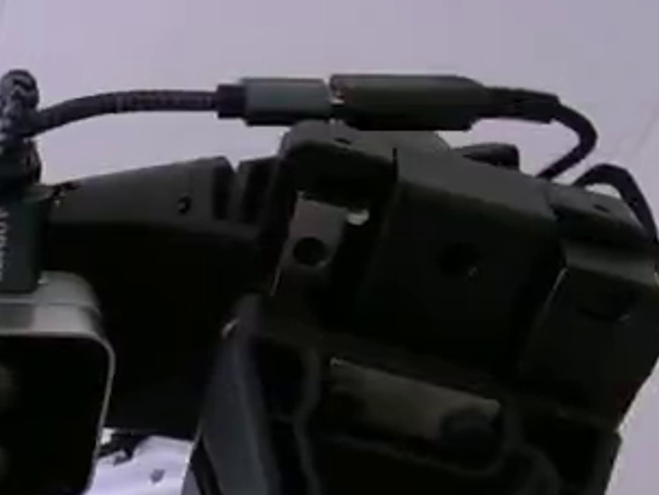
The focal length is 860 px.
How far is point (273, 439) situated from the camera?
0.419 feet

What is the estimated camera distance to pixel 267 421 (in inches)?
5.03

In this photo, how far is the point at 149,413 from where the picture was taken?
17.7 cm

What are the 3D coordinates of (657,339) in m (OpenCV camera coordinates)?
(0.052, 0.015, 0.142)

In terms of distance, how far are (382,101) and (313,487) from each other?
0.325ft

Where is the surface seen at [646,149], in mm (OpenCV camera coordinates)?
(297, -91, 861)

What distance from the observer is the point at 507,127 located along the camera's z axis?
85.3 centimetres

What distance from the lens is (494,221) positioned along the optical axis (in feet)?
0.471

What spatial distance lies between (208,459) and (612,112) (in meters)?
0.789

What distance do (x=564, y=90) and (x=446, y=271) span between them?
0.748m

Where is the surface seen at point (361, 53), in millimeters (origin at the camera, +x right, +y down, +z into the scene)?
(27, -179, 819)

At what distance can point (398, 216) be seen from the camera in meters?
0.144

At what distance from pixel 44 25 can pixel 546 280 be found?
72.2cm

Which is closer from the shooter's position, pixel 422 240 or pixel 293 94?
pixel 422 240

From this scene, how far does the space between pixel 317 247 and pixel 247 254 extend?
0.017 meters

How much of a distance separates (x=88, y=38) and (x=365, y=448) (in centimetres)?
71.8

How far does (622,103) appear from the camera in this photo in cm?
86.1

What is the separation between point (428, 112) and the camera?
0.645ft

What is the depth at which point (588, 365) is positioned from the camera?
0.474ft

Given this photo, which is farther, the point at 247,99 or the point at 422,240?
the point at 247,99
